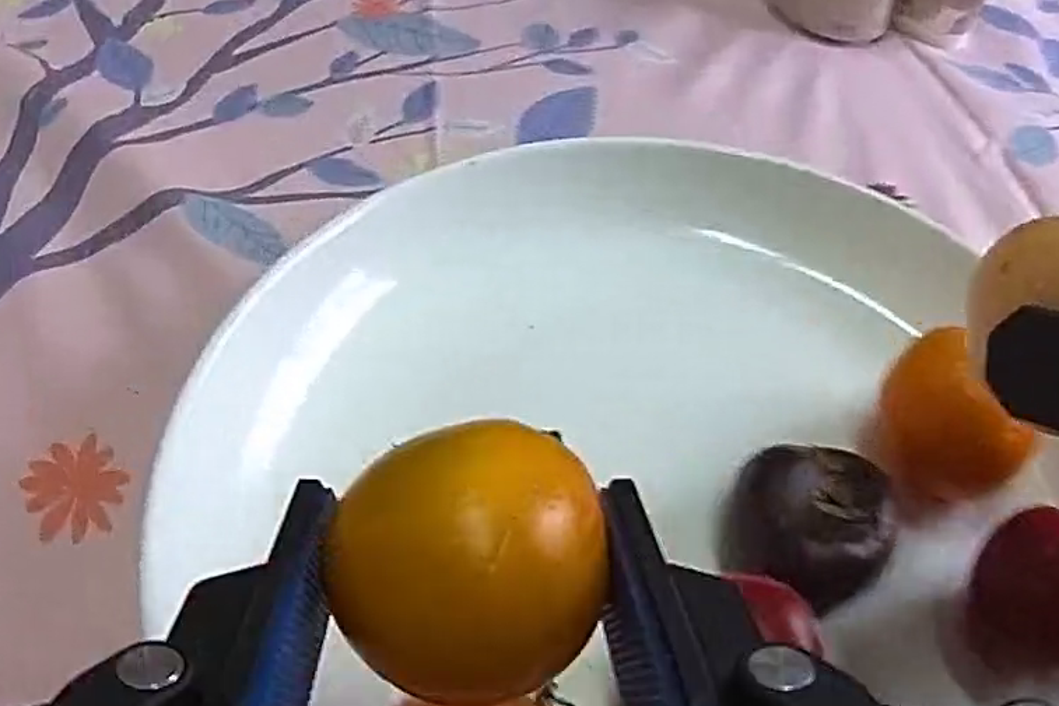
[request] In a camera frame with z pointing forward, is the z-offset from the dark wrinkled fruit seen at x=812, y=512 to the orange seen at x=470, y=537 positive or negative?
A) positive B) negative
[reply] B
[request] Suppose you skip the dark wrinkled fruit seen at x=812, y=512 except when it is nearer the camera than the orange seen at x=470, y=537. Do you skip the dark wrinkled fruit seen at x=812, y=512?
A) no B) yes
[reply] B
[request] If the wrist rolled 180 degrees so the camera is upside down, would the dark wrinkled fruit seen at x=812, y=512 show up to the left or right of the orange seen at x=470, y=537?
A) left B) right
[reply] A
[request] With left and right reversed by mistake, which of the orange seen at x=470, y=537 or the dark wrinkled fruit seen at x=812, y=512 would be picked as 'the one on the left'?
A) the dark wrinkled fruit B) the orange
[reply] A
